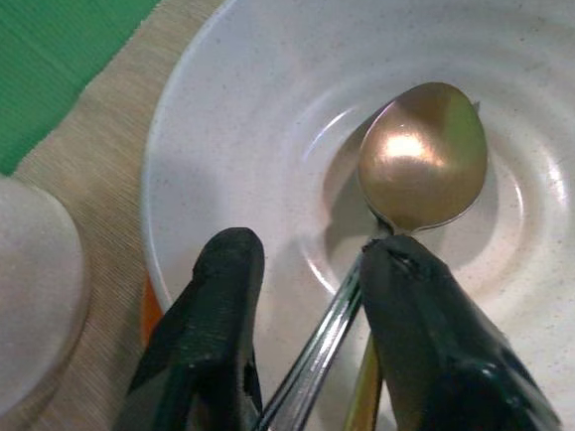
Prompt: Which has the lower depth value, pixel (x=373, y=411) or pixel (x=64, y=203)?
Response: Pretty sure it's pixel (x=373, y=411).

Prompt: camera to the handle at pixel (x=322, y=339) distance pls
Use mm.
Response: Roughly 102 mm from the viewpoint.

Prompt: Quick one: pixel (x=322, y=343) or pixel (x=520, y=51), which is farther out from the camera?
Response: That would be pixel (x=520, y=51).

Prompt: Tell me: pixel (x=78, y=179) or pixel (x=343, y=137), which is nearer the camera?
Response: Pixel (x=343, y=137) is closer.

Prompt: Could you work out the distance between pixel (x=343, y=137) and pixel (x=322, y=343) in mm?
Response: Approximately 87 mm.

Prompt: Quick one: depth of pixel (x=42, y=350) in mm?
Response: That's 157 mm.

